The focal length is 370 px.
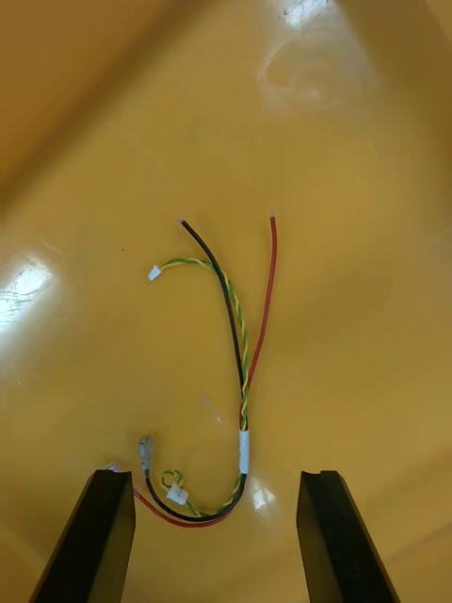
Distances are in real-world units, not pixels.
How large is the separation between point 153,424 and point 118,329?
0.167 ft

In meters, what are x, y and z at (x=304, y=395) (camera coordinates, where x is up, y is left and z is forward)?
(-0.044, -0.041, 0.175)

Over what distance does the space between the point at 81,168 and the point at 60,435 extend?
0.416 feet

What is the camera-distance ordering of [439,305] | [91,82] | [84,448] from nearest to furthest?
[91,82] < [439,305] < [84,448]

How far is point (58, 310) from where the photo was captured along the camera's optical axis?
16.5 cm

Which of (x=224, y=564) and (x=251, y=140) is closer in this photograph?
(x=251, y=140)

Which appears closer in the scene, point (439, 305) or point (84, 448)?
point (439, 305)

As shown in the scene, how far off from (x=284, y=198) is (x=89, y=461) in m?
0.16

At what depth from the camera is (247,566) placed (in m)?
0.20

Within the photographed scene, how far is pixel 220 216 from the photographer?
0.501 ft

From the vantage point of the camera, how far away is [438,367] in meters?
0.17

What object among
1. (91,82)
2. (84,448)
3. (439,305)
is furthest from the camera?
(84,448)

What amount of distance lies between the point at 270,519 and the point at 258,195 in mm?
165

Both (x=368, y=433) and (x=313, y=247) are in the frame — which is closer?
(x=313, y=247)

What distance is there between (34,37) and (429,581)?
0.986 feet

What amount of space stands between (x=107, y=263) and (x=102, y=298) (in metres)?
0.02

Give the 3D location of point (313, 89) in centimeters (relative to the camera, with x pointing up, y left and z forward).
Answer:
(8.0, -3.6, 13.9)

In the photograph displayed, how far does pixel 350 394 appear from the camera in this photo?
0.571 feet

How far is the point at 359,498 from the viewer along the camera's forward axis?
19.1cm

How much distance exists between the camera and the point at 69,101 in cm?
14.0

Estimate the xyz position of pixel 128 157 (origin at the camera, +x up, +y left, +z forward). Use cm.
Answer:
(5.7, 3.5, 14.7)

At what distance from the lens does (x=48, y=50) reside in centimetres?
13.2

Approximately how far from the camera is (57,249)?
0.516 feet
